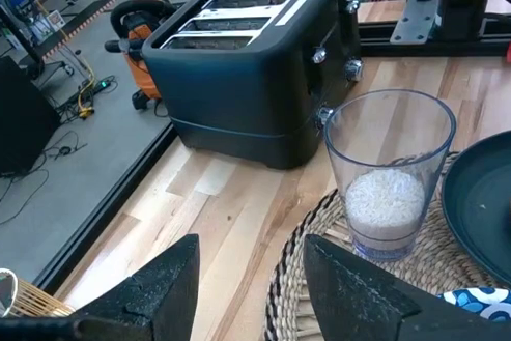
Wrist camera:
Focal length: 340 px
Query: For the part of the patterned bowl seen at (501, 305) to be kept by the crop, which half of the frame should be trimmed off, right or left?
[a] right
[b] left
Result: b
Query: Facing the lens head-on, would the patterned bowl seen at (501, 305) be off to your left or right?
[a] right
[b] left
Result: b
